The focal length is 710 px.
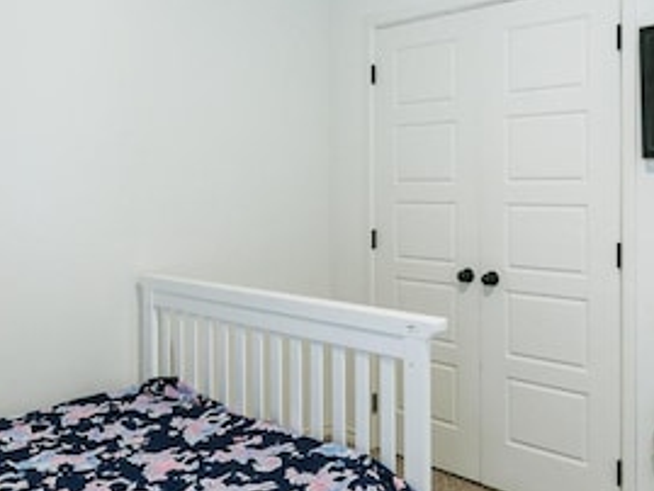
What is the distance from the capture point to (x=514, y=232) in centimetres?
275

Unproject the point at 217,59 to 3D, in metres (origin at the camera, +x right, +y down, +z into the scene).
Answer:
(-0.44, -0.78, 2.96)

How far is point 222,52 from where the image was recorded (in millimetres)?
2972

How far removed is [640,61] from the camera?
2.26 meters

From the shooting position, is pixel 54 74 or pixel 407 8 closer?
pixel 54 74

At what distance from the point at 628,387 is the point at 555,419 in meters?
0.36

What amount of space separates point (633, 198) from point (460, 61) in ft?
3.07

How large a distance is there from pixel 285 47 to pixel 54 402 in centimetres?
174

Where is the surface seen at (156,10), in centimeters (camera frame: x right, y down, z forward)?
(-65, -92, 276)

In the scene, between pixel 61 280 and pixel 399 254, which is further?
pixel 399 254

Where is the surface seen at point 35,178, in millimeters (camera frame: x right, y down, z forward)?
(-974, -235, 2483)

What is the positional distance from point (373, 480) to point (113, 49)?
1.80 metres

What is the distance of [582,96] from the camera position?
249cm

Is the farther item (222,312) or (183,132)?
(183,132)

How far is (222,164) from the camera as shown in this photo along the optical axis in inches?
119

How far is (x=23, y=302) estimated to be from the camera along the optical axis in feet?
8.15

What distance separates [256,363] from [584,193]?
131 centimetres

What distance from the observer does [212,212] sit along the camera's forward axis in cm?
300

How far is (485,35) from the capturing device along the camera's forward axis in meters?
2.77

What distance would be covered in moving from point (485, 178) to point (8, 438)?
188cm

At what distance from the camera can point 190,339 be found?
261 cm
